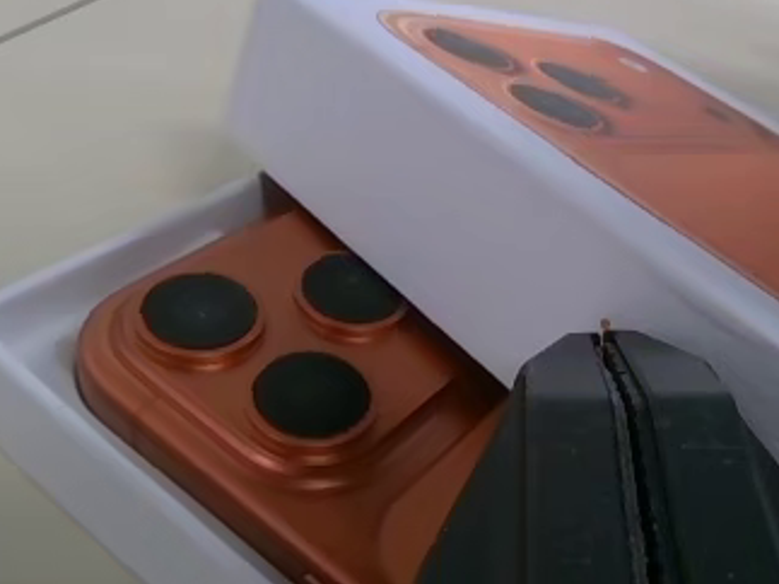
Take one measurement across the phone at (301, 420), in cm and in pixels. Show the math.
Real size ≈ 3.6 cm
Endpoints: (220, 518), (402, 300)
Size in pixels = √((402 − 220)² + (518 − 300)²) = 284 px
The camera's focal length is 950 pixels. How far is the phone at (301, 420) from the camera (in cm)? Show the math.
Depth = focal length × real size / size in pixels = 950 × 3.6 / 284 = 12.0 cm
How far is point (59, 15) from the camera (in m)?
0.231
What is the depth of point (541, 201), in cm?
10.7
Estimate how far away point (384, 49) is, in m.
0.120
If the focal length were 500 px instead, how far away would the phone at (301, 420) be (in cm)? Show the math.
Depth = focal length × real size / size in pixels = 500 × 3.6 / 284 = 6.3 cm
